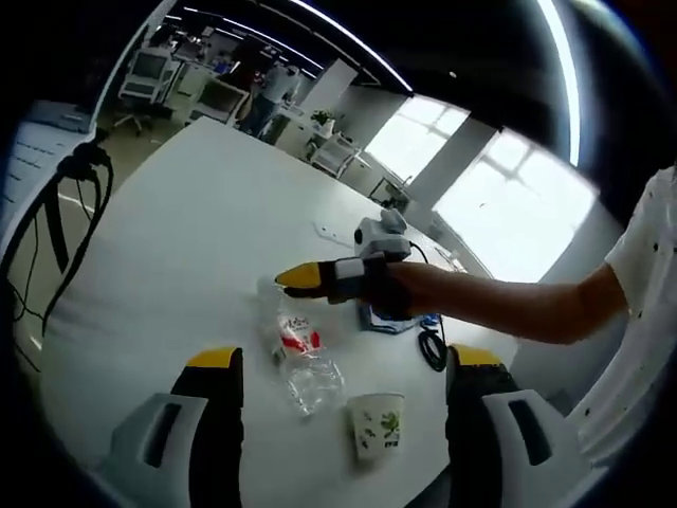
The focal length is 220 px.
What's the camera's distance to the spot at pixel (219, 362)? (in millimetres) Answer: 78 millimetres
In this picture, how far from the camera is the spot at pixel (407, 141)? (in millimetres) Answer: 3712 millimetres
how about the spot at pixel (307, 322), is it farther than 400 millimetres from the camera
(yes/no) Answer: no
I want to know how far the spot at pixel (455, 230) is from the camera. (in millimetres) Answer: 2689 millimetres
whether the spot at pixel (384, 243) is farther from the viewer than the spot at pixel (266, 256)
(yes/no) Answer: no
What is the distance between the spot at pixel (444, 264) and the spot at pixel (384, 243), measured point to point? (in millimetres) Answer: 1267 millimetres
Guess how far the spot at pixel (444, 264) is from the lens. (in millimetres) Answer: 1391 millimetres
